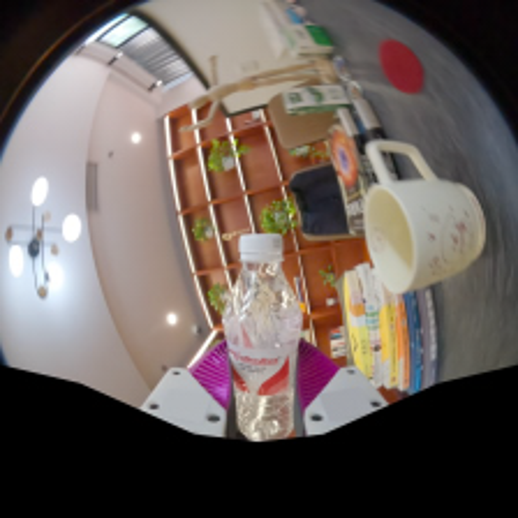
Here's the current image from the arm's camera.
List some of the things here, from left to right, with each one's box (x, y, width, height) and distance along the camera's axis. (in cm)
1. wooden shelf: [166, 106, 204, 250]; 238.3 cm
2. green potted plant: [192, 217, 23, 23]; 233.5 cm
3. green potted plant: [208, 139, 42, 34]; 213.8 cm
4. green potted plant: [208, 282, 19, 32]; 244.8 cm
5. green potted plant: [261, 199, 37, 37]; 213.8 cm
6. book: [282, 83, 67, 33]; 29.4 cm
7. green potted plant: [289, 146, 39, 16]; 199.4 cm
8. green potted plant: [319, 264, 16, 23]; 239.1 cm
9. book: [328, 326, 21, 32]; 196.8 cm
10. book: [342, 271, 30, 108]; 29.1 cm
11. book: [354, 264, 30, 124]; 27.6 cm
12. book: [372, 268, 26, 120]; 25.1 cm
13. book: [395, 294, 14, 97]; 22.9 cm
14. book: [402, 291, 21, 102]; 22.2 cm

